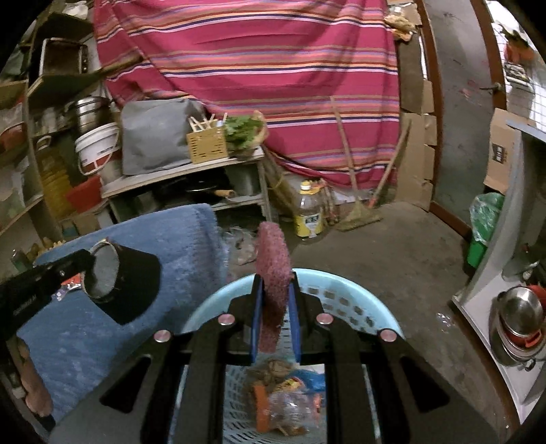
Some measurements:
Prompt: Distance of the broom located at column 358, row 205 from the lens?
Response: Looks like 125 centimeters.

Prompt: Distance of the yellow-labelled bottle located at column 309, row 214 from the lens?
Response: Looks like 109 centimeters.

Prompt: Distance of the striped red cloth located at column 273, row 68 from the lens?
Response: Looks like 91 centimeters.

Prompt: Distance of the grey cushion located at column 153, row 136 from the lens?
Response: Looks like 74 centimeters.

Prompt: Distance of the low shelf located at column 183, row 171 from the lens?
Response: Looks like 74 centimeters.

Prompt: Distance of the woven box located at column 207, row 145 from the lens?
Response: Looks like 77 centimeters.

